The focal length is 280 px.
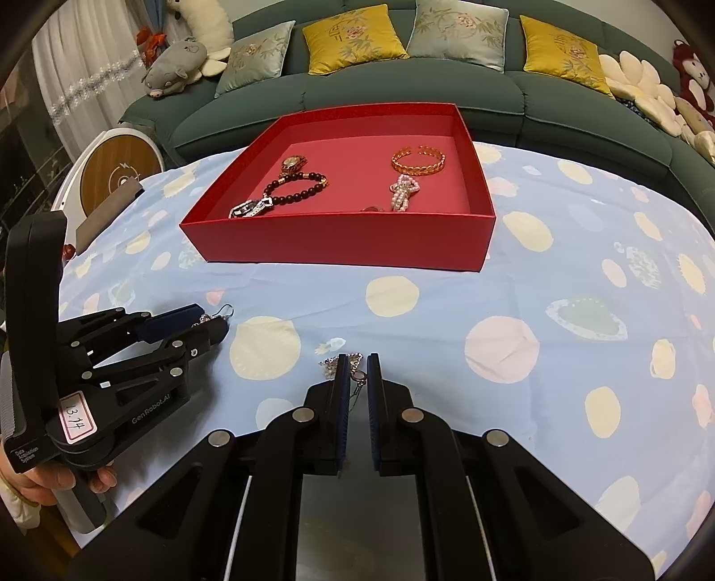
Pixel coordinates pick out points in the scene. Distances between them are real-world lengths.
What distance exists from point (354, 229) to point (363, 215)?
1.4cm

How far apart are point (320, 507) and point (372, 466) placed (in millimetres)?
36

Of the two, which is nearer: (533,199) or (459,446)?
(459,446)

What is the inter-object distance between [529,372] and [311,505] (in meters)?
0.14

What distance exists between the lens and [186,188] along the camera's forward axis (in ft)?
1.15

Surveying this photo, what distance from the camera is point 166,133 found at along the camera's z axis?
0.90m

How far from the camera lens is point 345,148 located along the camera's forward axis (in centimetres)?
32.2

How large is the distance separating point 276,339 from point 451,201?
185 millimetres

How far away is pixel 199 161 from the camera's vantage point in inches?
15.97

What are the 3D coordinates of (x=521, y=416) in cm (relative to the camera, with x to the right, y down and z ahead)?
(8.9, 6.9, 11.9)

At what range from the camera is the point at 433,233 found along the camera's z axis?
160mm

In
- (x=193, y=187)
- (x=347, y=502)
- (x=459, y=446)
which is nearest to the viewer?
(x=459, y=446)

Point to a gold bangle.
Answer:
(419, 162)

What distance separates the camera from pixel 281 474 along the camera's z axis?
53 mm

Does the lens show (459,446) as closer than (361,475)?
Yes

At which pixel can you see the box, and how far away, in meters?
[349,246], 0.184 meters

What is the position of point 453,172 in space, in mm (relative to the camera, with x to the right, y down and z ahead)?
(99, -122, 256)

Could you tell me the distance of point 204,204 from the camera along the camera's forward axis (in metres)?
0.22

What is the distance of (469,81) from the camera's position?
609 millimetres
